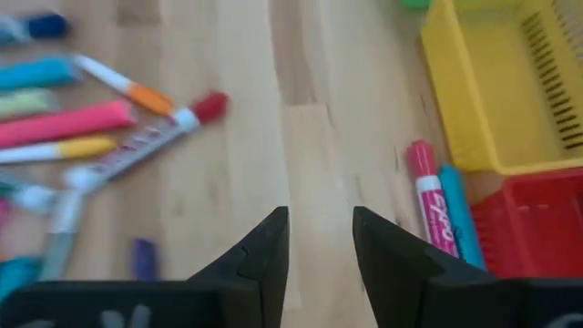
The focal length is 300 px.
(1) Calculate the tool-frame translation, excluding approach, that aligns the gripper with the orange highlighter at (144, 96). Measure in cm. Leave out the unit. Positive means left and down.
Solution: [12.4, -2.6]
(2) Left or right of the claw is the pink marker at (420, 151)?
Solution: right
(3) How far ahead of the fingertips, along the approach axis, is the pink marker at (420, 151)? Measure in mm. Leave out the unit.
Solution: 113
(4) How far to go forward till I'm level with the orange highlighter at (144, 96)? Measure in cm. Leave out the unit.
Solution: 13.4
